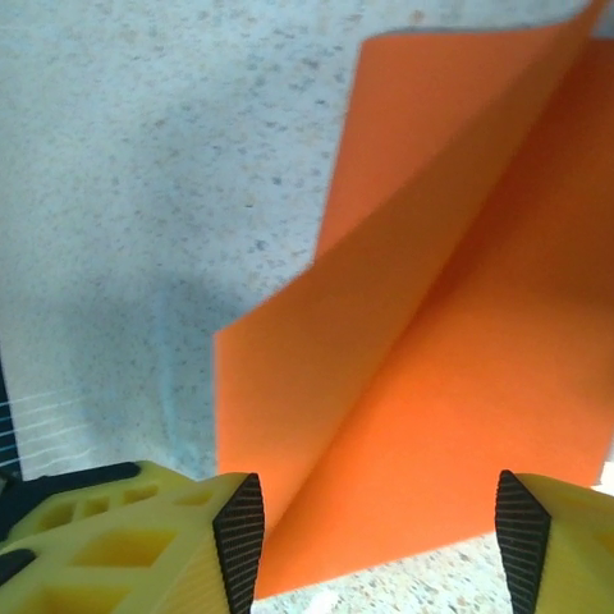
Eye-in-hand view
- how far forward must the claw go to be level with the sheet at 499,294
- 4.6 centimeters
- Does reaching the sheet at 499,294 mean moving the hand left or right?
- right
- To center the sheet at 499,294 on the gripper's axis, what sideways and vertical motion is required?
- 3.0 centimeters right, 2.1 centimeters up
